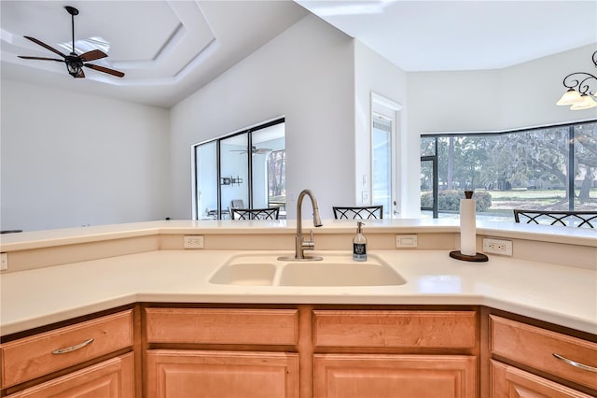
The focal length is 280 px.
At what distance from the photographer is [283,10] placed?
319 cm

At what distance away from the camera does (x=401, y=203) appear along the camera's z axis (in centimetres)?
411

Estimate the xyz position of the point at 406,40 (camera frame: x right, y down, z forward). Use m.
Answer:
(1.23, -1.81, 3.19)

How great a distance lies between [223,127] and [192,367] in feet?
14.5

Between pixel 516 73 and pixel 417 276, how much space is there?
4481 millimetres

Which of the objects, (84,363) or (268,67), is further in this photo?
(268,67)

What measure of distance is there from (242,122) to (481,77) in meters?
3.72

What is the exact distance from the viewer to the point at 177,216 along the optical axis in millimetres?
6520

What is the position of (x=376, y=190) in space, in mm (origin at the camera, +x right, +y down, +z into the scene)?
(1025, -117, 3666)

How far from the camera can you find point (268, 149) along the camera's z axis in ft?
13.9

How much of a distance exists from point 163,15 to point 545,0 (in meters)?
3.96

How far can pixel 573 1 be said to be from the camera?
2531mm

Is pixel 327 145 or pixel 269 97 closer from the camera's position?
pixel 327 145

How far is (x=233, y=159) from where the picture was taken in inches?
196

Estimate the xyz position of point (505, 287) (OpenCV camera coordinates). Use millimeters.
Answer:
(689, 294, 929)

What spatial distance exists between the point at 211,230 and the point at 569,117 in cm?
460

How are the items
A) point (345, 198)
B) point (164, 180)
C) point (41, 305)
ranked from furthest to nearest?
1. point (164, 180)
2. point (345, 198)
3. point (41, 305)

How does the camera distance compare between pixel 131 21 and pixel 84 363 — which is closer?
pixel 84 363

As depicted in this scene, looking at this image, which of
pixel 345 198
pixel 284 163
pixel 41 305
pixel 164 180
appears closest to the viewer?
pixel 41 305

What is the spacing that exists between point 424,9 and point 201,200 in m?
5.05

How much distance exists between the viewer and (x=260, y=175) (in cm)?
439

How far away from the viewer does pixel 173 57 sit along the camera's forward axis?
432 centimetres

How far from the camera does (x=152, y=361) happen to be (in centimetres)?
95
